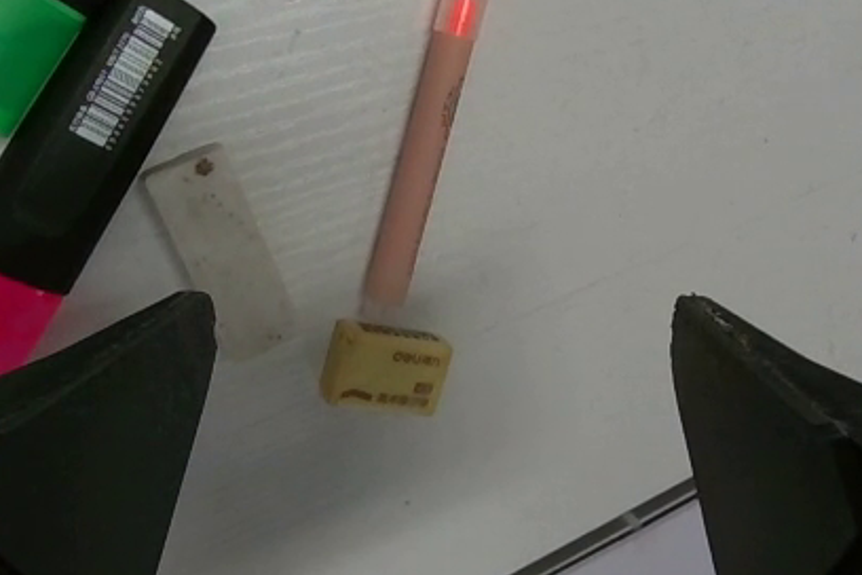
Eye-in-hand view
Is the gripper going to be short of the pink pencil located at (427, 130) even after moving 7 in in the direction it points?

no

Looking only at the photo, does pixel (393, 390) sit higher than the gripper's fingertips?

no

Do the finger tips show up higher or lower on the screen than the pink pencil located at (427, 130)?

lower

